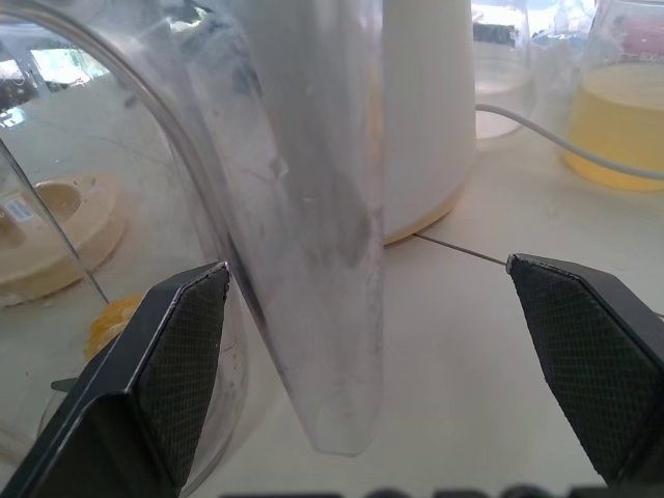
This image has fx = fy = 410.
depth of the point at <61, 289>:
10 inches
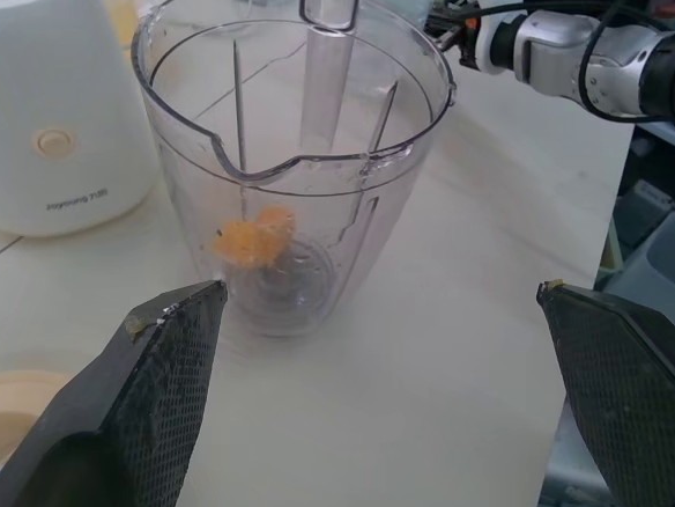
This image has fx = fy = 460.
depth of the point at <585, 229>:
16 inches
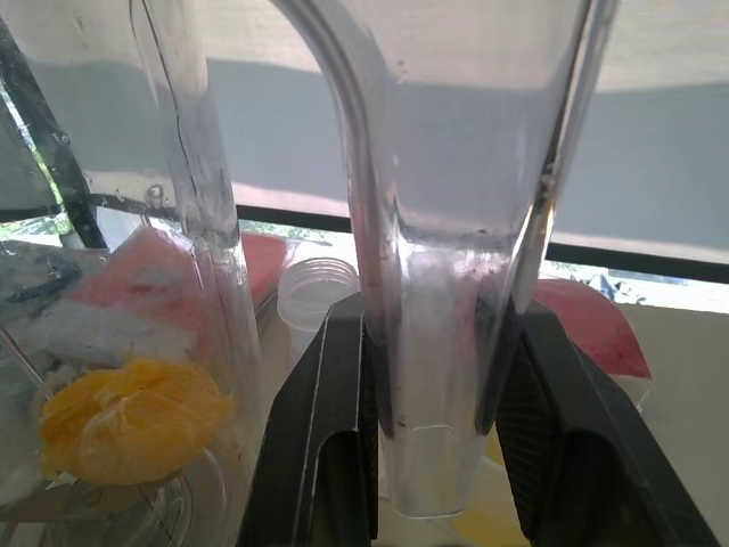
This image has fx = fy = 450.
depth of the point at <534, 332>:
3 inches
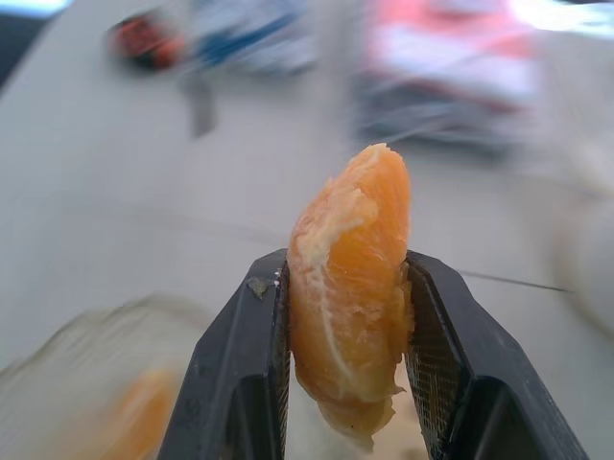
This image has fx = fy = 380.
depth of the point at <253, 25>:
16 inches
